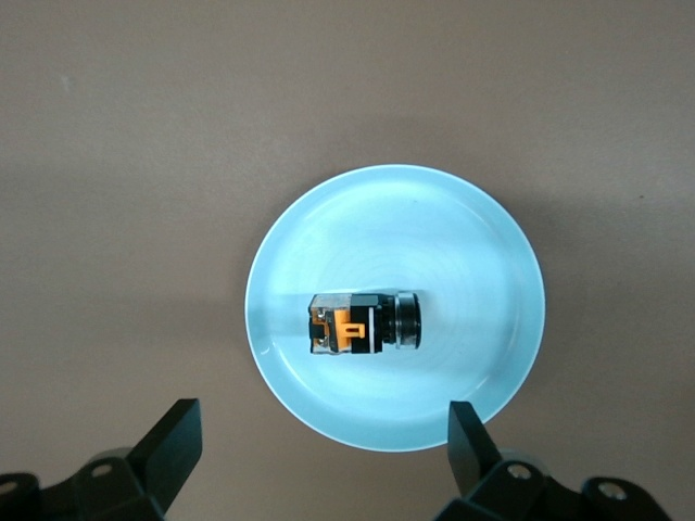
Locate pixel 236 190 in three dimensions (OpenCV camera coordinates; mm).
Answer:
(-74, -48, 269)

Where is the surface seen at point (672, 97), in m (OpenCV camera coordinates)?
(0.192, -0.101, 0.250)

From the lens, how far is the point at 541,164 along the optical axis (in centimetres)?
26.0

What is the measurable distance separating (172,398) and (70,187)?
158 mm

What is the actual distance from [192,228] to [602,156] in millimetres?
263

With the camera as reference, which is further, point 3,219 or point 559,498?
point 3,219

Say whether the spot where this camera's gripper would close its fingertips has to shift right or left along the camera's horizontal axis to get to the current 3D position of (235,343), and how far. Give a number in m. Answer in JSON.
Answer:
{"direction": "left", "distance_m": 0.069}

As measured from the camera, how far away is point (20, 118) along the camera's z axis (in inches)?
10.47

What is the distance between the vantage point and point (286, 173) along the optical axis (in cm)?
26.7

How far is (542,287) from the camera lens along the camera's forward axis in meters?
0.252

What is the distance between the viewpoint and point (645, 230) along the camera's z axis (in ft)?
0.868

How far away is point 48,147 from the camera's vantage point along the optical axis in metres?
0.268

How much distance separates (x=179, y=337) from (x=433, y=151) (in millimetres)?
209

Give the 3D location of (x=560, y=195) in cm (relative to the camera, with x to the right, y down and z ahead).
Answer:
(13.2, -4.4, 26.3)

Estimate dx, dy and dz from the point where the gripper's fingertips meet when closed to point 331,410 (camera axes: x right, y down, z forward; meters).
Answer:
(-0.003, 0.037, 0.122)

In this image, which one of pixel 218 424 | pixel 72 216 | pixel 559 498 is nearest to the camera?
pixel 559 498

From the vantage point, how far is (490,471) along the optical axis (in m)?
0.110

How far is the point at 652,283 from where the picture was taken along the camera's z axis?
0.270 metres

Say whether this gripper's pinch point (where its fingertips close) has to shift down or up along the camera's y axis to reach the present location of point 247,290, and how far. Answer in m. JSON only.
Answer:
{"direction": "up", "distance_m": 0.047}

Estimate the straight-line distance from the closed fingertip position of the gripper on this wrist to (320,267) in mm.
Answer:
123

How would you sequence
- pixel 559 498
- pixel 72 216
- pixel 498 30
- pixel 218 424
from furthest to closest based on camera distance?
pixel 218 424 > pixel 72 216 > pixel 498 30 > pixel 559 498

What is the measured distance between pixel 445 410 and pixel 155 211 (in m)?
0.234

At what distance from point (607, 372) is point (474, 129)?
186 millimetres

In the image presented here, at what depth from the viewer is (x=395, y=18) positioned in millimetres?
248

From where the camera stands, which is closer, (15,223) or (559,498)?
(559,498)

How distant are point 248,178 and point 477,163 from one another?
0.144m

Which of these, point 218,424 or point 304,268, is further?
point 218,424
